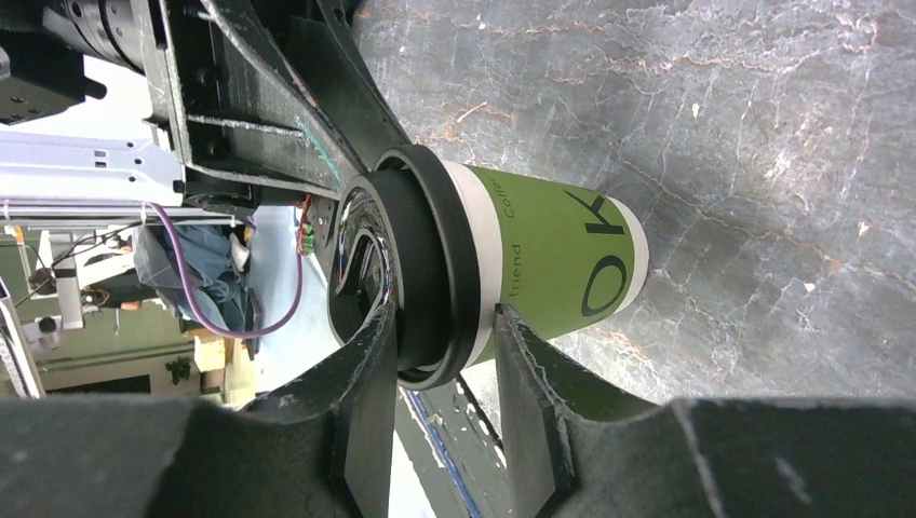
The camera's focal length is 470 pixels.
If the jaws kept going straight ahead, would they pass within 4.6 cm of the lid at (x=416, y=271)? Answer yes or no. Yes
